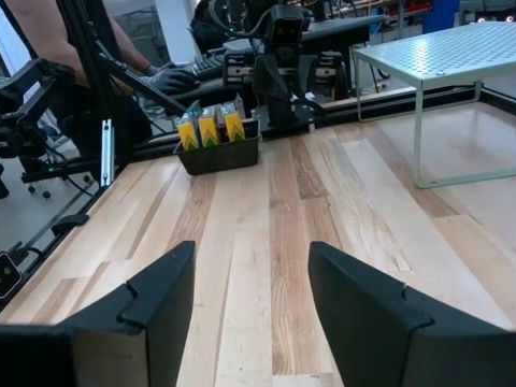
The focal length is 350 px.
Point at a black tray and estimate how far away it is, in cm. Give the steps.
Location: (225, 156)
Edge pixels: (178, 157), (258, 141)
Size in pixels = sqrt((258 - 178)**2 + (157 - 141)**2) = 82 px
Actual size ~ 14.5 cm
Distance from the camera = focal length * actual size / size in pixels = 350 * 14.5 / 82 = 61.9 cm
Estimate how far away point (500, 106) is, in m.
0.599
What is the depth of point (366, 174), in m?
0.502
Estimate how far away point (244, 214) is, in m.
0.479
